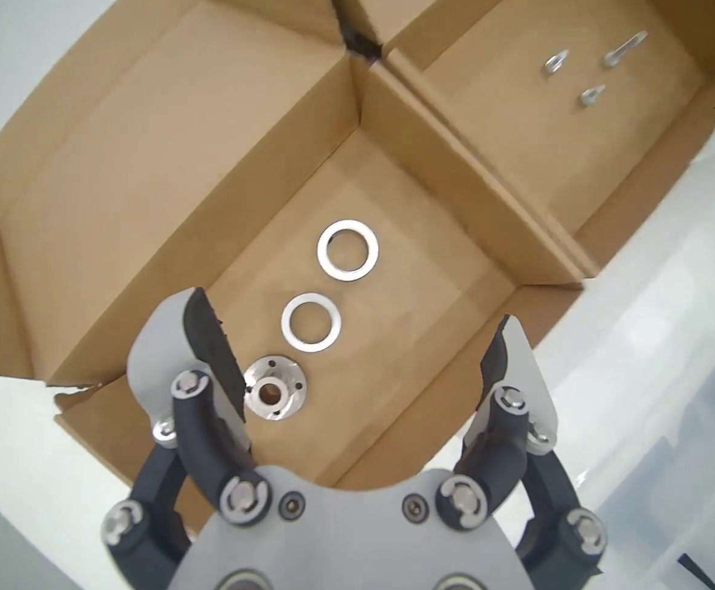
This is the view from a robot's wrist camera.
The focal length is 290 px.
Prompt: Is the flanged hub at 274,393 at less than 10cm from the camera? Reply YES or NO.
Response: NO

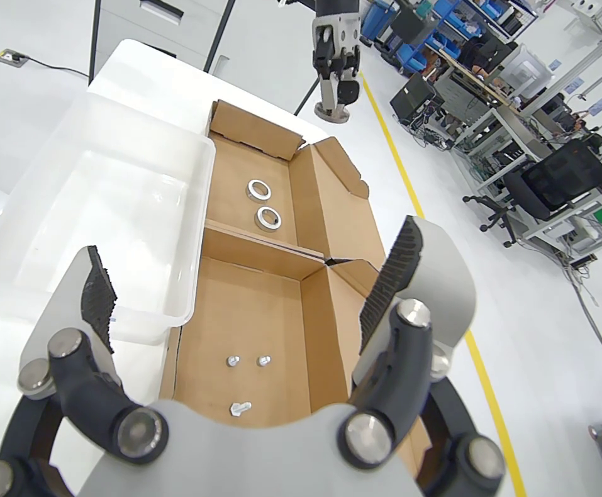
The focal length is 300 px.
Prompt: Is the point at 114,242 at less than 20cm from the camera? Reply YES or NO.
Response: NO

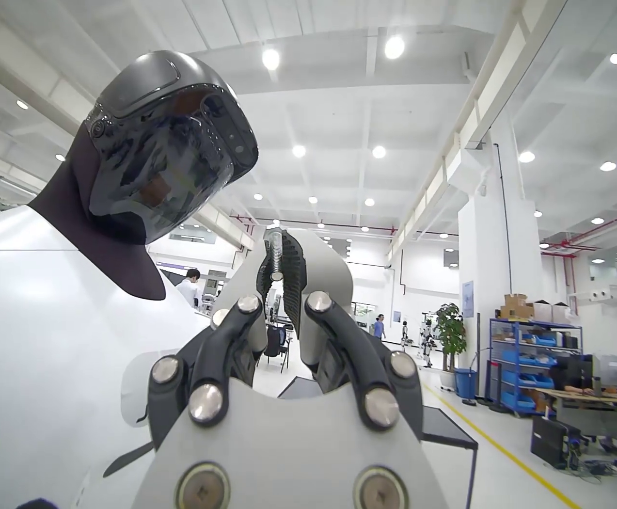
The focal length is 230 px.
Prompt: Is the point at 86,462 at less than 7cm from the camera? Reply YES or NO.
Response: NO

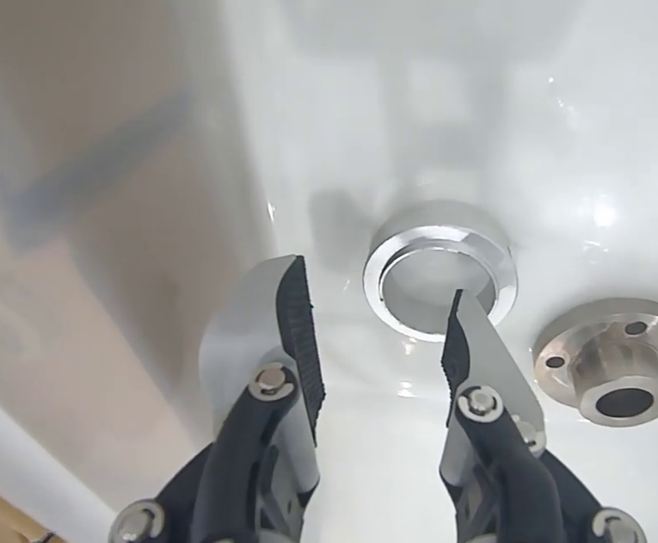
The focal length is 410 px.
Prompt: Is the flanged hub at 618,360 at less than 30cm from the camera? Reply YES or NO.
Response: YES

